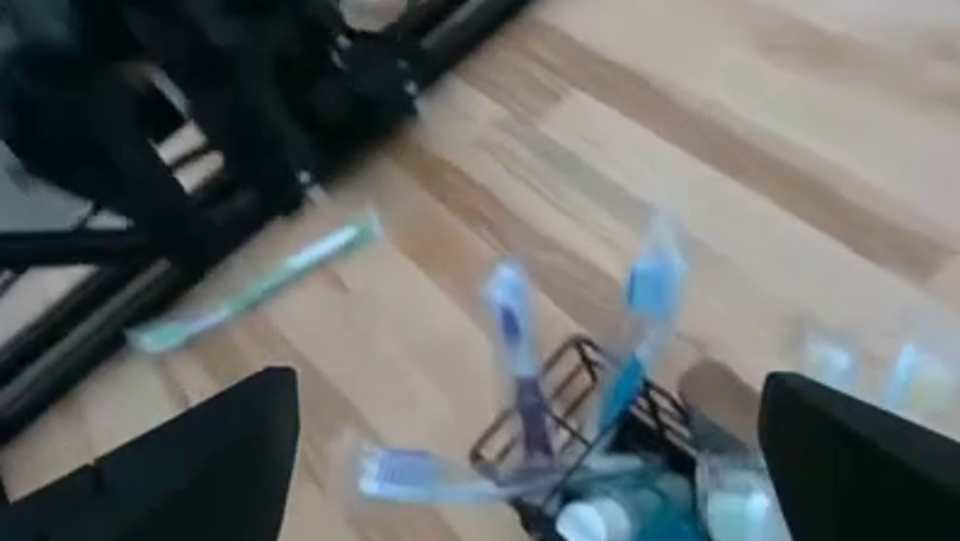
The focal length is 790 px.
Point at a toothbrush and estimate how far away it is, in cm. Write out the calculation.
Location: (156, 338)
Endpoints: (136, 348), (379, 227)
Span in the image = sqrt((379 - 136)^2 + (348 - 227)^2) = 271 px
Physical span: about 20.1 cm
Depth = focal length * physical span / span in the image = 790 * 20.1 / 271 = 58.6 cm
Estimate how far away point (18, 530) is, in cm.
6.2
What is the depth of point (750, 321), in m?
0.43
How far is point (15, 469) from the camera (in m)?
0.56
